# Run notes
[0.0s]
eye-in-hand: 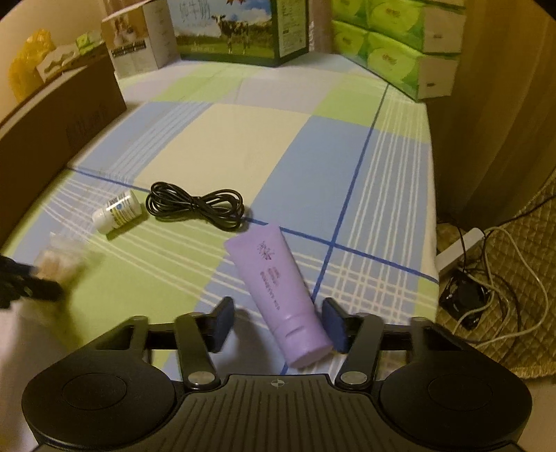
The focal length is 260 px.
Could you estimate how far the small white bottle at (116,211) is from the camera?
The small white bottle at (116,211) appears at a camera distance of 8.1 inches.
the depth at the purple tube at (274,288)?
The camera is separated from the purple tube at (274,288) by 6.2 inches.
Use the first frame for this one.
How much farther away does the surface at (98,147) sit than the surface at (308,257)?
Seen from the camera, the surface at (98,147) lies further off than the surface at (308,257) by about 4.6 inches.
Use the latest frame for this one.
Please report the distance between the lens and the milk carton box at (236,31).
Relative to the camera, the milk carton box at (236,31) sits at a depth of 14.2 inches.
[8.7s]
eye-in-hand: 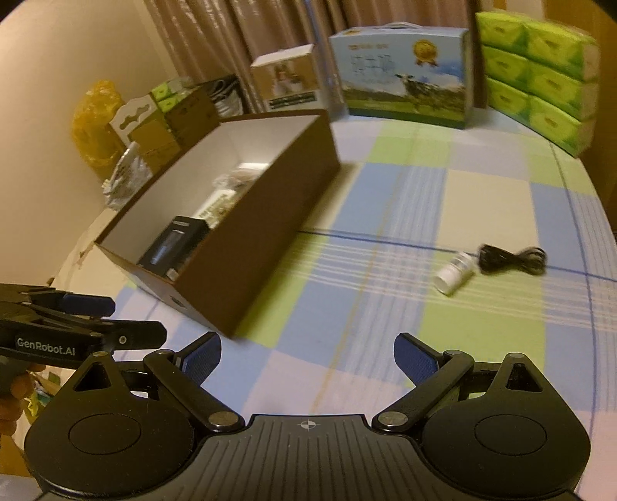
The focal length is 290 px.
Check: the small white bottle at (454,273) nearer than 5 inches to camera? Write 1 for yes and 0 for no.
0
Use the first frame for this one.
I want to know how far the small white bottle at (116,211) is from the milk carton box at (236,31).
Between the small white bottle at (116,211) and the milk carton box at (236,31), the distance is 15.6 inches.
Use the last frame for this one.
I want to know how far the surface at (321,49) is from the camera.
The camera's distance to the surface at (321,49) comes out to 46.1 inches.
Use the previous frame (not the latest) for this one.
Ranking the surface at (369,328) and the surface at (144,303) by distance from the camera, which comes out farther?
Given the surface at (369,328) and the surface at (144,303), the farther one from the lens is the surface at (144,303).
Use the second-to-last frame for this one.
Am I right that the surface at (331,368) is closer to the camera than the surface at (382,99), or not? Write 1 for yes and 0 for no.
1
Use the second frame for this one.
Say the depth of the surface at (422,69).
Seen from the camera, the surface at (422,69) lies at a depth of 16.7 inches.
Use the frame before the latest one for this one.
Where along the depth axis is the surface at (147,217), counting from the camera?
The camera depth at the surface at (147,217) is 8.9 inches.
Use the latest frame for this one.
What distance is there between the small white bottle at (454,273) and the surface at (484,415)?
As the crow flies, the small white bottle at (454,273) to the surface at (484,415) is 10.3 inches.
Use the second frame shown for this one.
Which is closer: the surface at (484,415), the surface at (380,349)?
The nearer to the camera, of the surface at (484,415) and the surface at (380,349), is the surface at (484,415).
